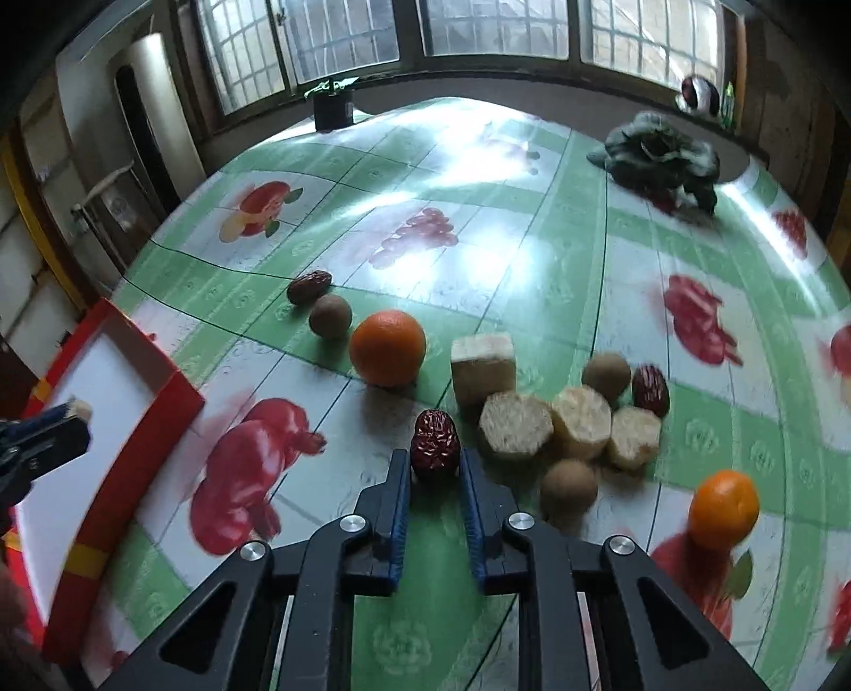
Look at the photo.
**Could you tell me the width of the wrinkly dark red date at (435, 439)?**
Approx. 1.9 centimetres.

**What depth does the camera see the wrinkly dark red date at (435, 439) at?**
Approx. 12.3 centimetres.

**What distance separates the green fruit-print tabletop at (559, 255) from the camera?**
Approx. 20.6 centimetres.

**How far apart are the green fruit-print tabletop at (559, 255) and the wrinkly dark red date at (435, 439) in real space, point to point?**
Approx. 16.3 centimetres.

